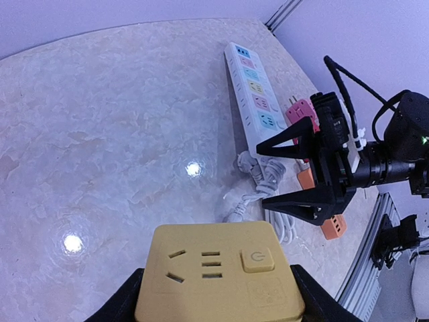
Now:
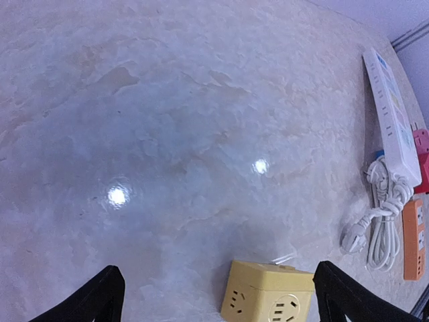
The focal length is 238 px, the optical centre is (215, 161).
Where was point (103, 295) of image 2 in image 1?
on the gripper
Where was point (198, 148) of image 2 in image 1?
[73, 200]
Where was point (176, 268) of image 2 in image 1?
[87, 293]
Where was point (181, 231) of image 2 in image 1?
[80, 265]
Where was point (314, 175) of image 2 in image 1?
[180, 186]
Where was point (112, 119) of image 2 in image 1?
[10, 199]
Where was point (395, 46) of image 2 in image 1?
[270, 25]
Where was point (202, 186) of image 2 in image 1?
[84, 227]
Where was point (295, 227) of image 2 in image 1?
hidden
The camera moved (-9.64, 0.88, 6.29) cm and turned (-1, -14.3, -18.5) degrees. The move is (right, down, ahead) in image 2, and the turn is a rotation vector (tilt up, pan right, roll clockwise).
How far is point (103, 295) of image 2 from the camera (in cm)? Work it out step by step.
Same point in image 1: it moves with the camera, so can't triangulate
Depth ~ 7.6 cm
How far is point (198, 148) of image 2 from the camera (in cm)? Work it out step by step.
Same point in image 1: (73, 200)
Lens distortion: too large to triangulate
Depth ~ 22.8 cm
